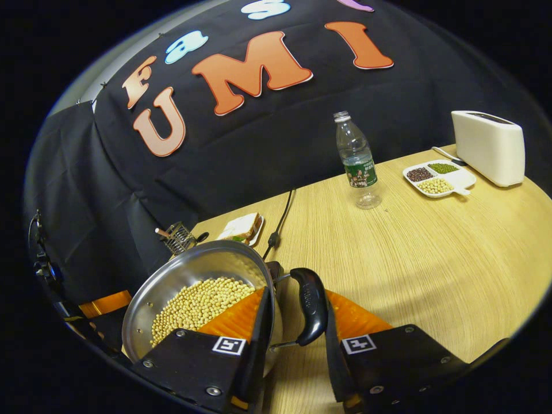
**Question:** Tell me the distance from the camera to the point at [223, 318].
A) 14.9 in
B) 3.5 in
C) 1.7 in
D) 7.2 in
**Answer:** B

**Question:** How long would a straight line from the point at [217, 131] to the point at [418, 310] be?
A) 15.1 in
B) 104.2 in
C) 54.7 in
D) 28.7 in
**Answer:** D

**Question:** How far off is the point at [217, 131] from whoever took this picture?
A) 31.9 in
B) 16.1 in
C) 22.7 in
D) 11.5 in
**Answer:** C

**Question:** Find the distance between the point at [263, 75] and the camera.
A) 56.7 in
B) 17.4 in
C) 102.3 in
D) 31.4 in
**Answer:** B

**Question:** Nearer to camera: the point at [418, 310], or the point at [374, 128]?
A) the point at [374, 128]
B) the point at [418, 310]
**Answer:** B

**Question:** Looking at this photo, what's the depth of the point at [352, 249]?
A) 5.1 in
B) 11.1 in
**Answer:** B

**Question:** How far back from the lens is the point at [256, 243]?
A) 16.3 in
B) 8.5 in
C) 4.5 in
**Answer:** A

